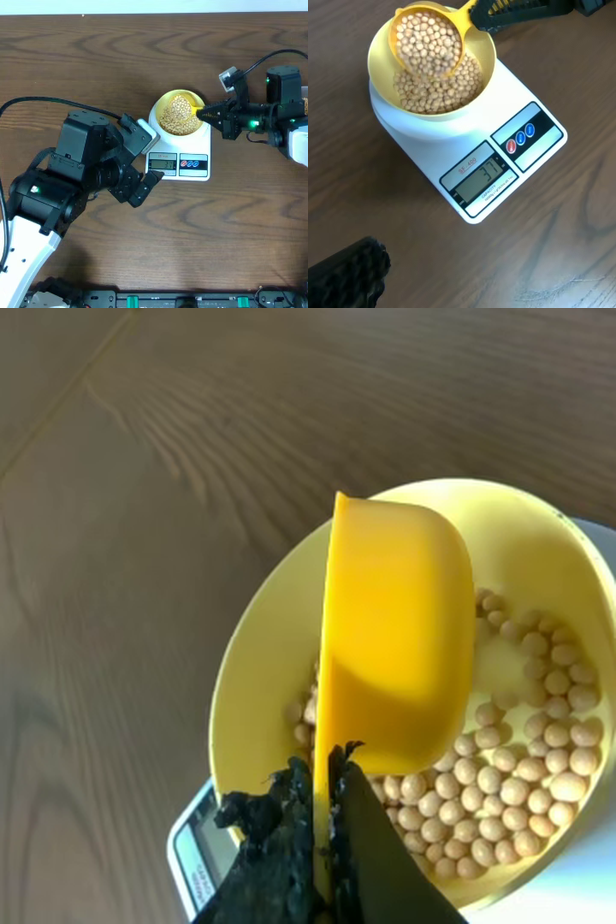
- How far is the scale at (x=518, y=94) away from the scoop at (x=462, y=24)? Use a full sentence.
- Measured in 3D, the distance from the scale at (x=518, y=94) to the scoop at (x=462, y=24) is 11.3 centimetres.
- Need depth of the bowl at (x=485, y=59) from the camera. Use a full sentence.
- The depth of the bowl at (x=485, y=59) is 29.0 centimetres.
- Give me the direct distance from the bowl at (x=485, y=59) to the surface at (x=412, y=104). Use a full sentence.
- The bowl at (x=485, y=59) and the surface at (x=412, y=104) are 8.9 centimetres apart.
